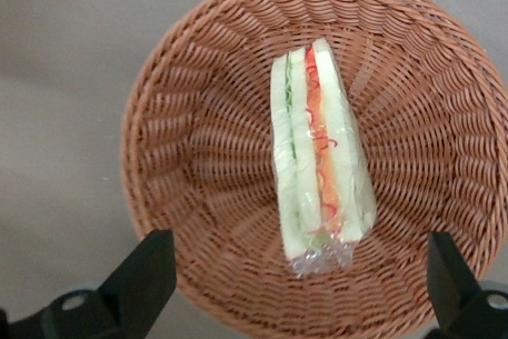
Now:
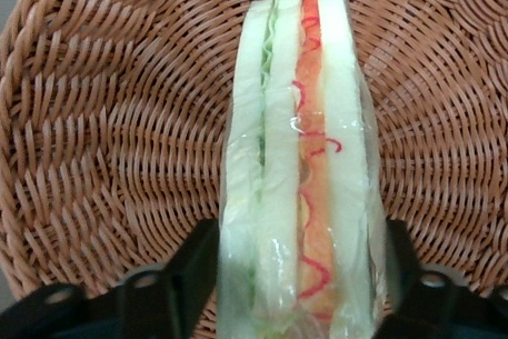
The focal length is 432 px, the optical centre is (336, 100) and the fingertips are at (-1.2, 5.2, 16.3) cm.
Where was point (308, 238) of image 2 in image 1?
[324, 193]
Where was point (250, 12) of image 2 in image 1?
[274, 66]
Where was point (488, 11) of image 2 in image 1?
[422, 47]
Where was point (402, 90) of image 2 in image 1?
[376, 102]
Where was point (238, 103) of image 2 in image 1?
[275, 125]
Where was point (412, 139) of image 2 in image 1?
[387, 132]
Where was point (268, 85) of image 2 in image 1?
[292, 112]
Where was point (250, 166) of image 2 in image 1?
[288, 160]
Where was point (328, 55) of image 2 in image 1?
[324, 90]
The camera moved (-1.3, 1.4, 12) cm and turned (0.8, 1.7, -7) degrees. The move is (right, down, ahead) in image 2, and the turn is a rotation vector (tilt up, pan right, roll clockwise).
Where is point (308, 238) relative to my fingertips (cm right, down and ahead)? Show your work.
In image 1: (324, 193)
Lens distortion: small
With the camera's turn undone = (324, 193) rotated by (-0.8, -1.7, 7) degrees = (299, 197)
Parallax in y = 197 - 238 = -41 px
Pixels from centre = 197 - 100 = 97 px
Depth = (focal length · move down - pixels from centre · move ahead) / parallax = (432 · 1.4 - 97 · 12) / (-41) = (604.8 - 1164) / (-41) = -559.2 / (-41) = 13.6 cm
Right of the camera = (x - centre x) · depth / focal length = (308 - 336) · 13.6 / 432 = -0.9 cm
Down from the camera = (y - centre y) · depth / focal length = (238 - 100) · 13.6 / 432 = 4.3 cm
From the fingertips = (right, down, depth) - fingertips = (-0.9, 4.3, 13.6) - (-1.2, 5.2, 16.3) = (0.3, -0.9, -2.7) cm
Between the fingers? maybe
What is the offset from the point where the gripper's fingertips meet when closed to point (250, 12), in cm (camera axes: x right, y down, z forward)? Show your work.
In image 1: (274, 66)
Lens distortion: small
With the camera's turn undone = (274, 66) rotated by (-0.8, -1.7, 7) degrees = (265, 64)
Parallax in y = 64 - 12 = 52 px
Pixels from centre = 64 - 100 = -36 px
Depth = (focal length · move down - pixels from centre · move ahead) / parallax = (432 · 1.4 - (-36) · 12) / 52 = (604.8 - (-432)) / 52 = 1036.8 / 52 = 19.9 cm
Right of the camera = (x - centre x) · depth / focal length = (250 - 336) · 19.9 / 432 = -4.0 cm
Down from the camera = (y - centre y) · depth / focal length = (12 - 100) · 19.9 / 432 = -4.1 cm
From the fingertips = (right, down, depth) - fingertips = (-4.0, -4.1, 19.9) - (-1.2, 5.2, 16.3) = (-2.8, -9.3, 3.6) cm
Between the fingers? no
